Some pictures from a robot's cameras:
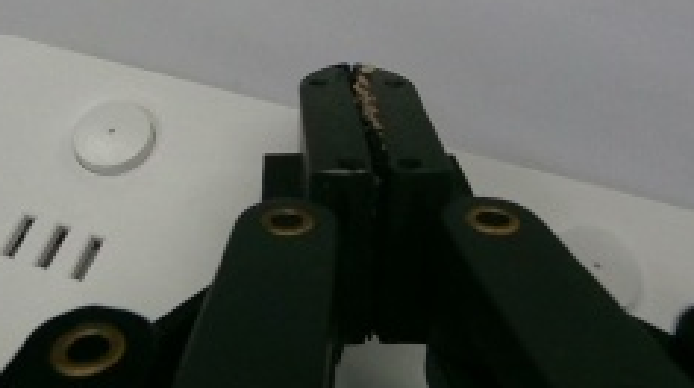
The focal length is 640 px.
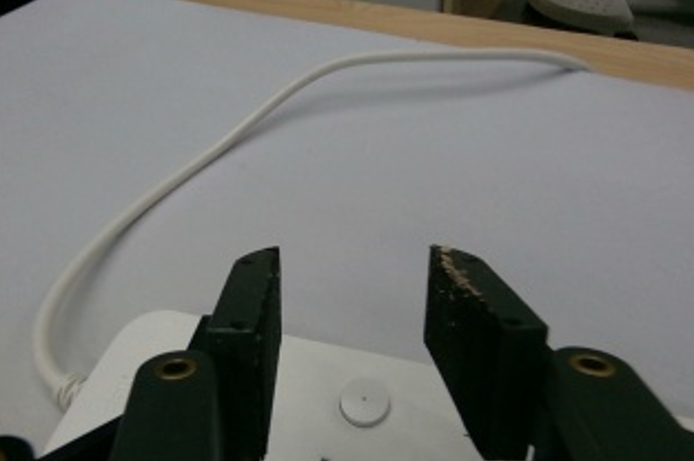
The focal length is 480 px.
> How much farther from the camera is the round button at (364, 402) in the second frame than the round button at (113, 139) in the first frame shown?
2.6 cm.
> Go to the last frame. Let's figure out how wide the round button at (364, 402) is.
1.4 cm.
